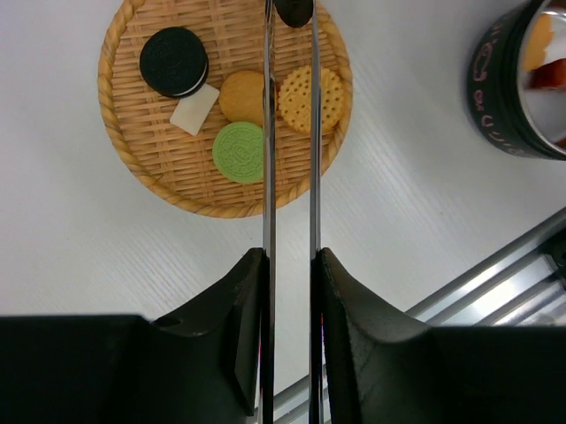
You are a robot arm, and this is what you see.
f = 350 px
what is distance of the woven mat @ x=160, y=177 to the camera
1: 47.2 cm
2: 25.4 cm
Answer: 2
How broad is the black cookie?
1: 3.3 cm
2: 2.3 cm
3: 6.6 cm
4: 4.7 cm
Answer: 4
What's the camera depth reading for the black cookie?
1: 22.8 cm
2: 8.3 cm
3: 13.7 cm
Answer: 1
